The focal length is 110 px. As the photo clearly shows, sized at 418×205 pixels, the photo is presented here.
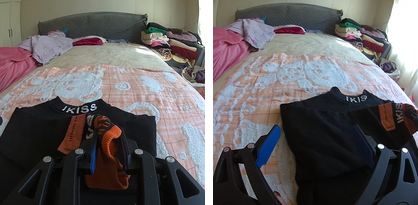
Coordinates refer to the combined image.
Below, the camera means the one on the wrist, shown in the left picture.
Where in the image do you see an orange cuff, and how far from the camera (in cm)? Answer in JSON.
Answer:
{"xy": [108, 142], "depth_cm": 8.9}

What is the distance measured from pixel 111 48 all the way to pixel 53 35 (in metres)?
0.904

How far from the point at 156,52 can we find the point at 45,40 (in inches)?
53.61

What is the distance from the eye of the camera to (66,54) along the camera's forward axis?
0.912 metres

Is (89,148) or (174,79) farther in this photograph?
(174,79)

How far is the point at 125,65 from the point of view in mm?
591

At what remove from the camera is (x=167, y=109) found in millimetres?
279

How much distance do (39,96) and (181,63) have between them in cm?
168.7

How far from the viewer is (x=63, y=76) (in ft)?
1.532

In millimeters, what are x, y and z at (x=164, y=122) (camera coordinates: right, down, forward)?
(161, 52, 239)

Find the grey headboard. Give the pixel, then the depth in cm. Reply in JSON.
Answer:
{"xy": [92, 25], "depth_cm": 152.0}

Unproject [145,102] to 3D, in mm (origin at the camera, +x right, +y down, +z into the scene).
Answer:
(134, -1, 308)

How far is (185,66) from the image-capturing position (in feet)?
3.766

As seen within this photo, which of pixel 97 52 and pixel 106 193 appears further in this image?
pixel 97 52

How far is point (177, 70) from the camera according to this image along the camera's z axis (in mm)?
1194

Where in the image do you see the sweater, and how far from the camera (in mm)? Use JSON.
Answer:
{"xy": [41, 130], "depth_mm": 208}

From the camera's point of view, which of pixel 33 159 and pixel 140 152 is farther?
pixel 33 159

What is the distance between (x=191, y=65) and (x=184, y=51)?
0.256 m

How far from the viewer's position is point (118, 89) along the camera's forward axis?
1.221 ft

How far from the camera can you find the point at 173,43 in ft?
3.578
